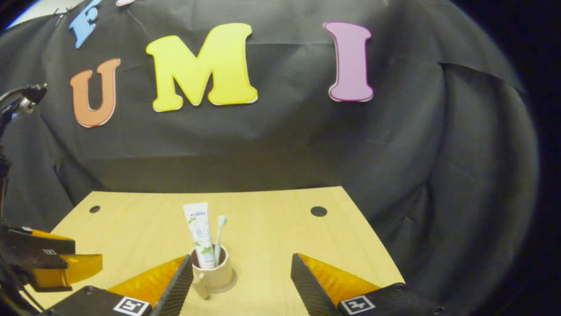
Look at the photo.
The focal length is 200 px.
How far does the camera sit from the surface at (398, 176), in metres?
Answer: 0.740 metres
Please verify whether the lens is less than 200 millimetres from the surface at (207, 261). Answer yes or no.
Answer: no
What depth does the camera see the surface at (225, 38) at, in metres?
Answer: 0.520 metres
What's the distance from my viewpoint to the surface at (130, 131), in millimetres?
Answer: 604 millimetres
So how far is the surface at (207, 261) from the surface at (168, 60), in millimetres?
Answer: 700 millimetres
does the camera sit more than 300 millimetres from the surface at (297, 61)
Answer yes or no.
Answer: yes
